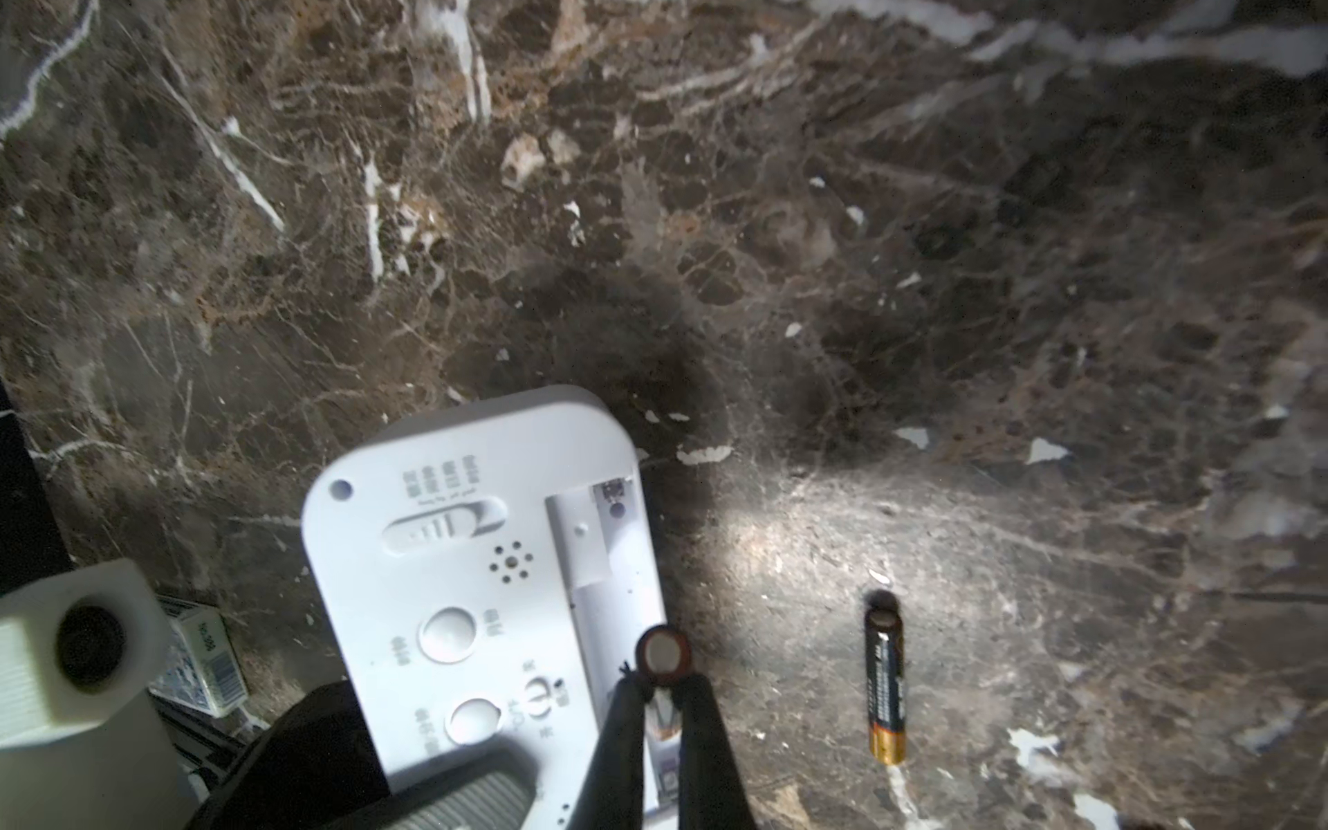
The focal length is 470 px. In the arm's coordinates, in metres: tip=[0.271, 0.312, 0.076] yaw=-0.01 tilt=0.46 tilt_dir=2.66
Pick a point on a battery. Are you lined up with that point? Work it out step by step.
Battery: pixel (665, 655)
Where the gripper would land: (738, 548)
Offset right in the picture ≈ 0.002 m
Offset up in the picture ≈ 0.012 m (as if seen from straight overhead; perspective puts the point's pixel below the landing spot)
Picture right, in the arm's axes = (cos(yaw), sin(yaw)) = (cos(-0.01), sin(-0.01)) = (1.000, -0.010)
Picture up, in the arm's axes = (-sin(yaw), cos(yaw)) = (0.010, 1.000)
Move = offset right × picture right + offset up × picture up = 0.002 × (1.000, -0.010) + 0.012 × (0.010, 1.000) = (0.002, 0.012) m
Target = tip + move = (0.271, 0.312) + (0.002, 0.012) = (0.273, 0.324) m
Distance to move = √(0.002² + 0.012²) = 0.012 m
Lined up (within 0.02 m)? 0.012 < 0.02, so yes
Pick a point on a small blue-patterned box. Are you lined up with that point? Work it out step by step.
Small blue-patterned box: pixel (205, 665)
Where the gripper would land: (738, 548)
Offset right in the picture ≈ -0.335 m
Offset up in the picture ≈ -0.142 m
Picture right, in the arm's axes = (cos(yaw), sin(yaw)) = (cos(-0.01), sin(-0.01)) = (1.000, -0.010)
Picture up, in the arm's axes = (-sin(yaw), cos(yaw)) = (0.010, 1.000)
Move = offset right × picture right + offset up × picture up = -0.335 × (1.000, -0.010) + (-0.142) × (0.010, 1.000) = (-0.336, -0.139) m
Target = tip + move = (0.271, 0.312) + (-0.336, -0.139) = (-0.065, 0.173) m
Distance to move = √((-0.336)² + (-0.139)²) = 0.364 m
Lined up (within 0.02 m)? 0.364 ≥ 0.02, so no
